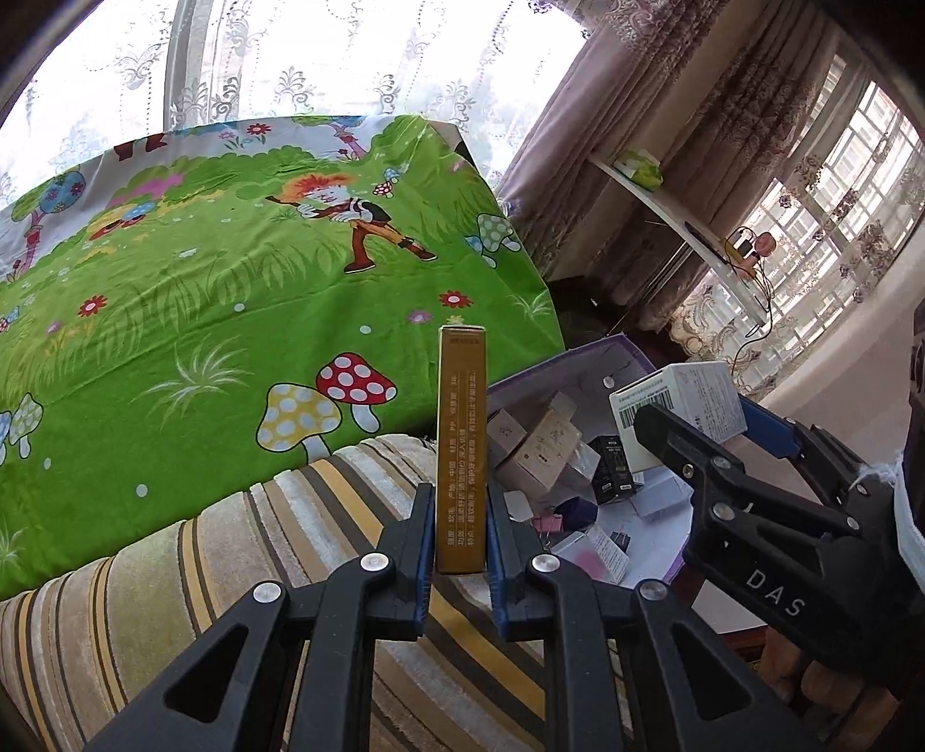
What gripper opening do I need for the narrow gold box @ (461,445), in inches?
0.6 in
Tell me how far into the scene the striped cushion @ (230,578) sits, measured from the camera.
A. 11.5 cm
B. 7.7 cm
A
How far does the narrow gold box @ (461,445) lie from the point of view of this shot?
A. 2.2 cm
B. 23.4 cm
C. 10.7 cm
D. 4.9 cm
C
